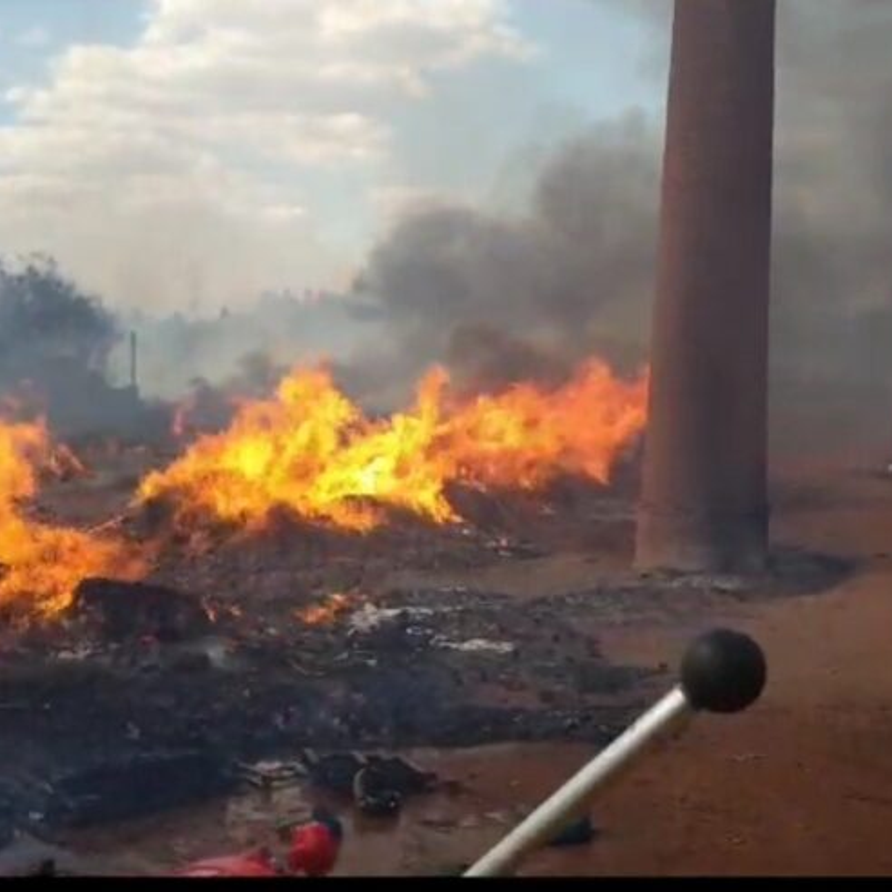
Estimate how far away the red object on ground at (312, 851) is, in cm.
449.2
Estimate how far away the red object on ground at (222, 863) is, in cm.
430.1
